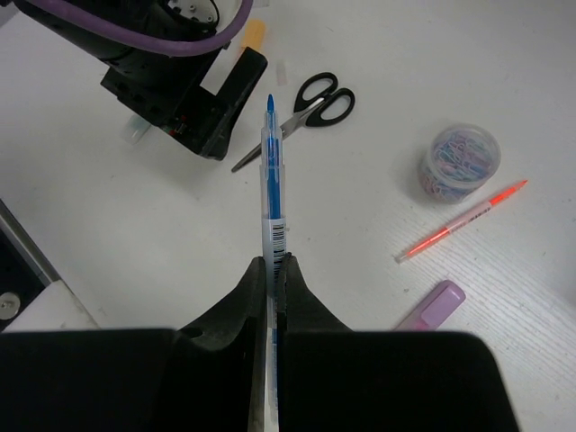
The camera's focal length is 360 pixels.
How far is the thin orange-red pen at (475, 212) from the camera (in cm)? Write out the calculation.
Actual size ≈ 14.7 cm
Endpoints: (397, 260), (526, 181)
Size in pixels = sqrt((526 - 397)^2 + (260 - 181)^2) = 151 px
Depth = focal length * actual size / size in pixels = 360 * 14.7 / 151 = 35.0 cm
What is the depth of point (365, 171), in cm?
37.0
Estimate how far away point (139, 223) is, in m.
0.392
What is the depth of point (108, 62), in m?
0.236
